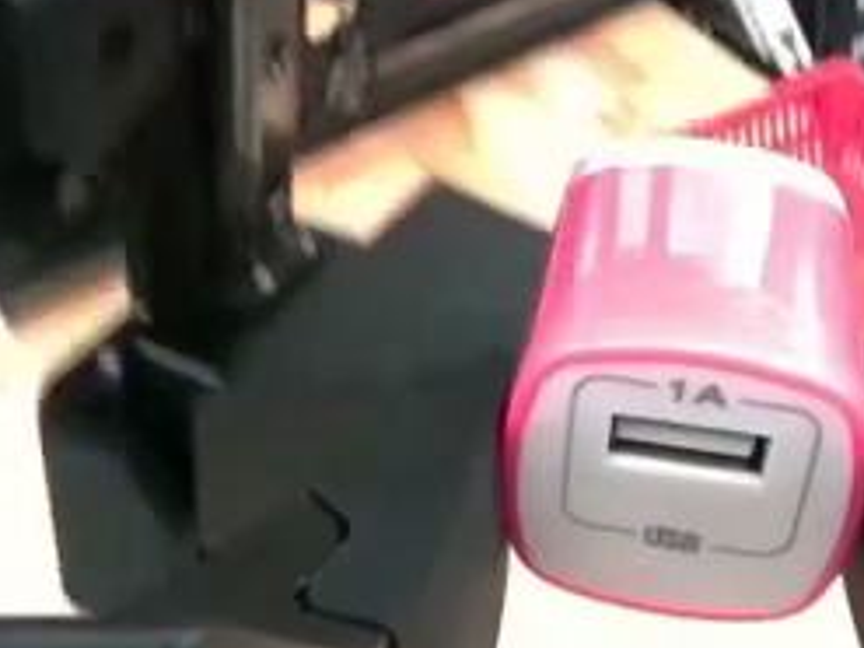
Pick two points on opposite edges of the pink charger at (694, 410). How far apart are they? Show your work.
Actual size ≈ 4.5 cm
Opposite edges: (655, 611), (747, 147)
Apparent size = √((747 − 655)² + (611 − 147)²) = 473 px
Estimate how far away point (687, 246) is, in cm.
10.1
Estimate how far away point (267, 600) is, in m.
0.060
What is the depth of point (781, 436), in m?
0.091
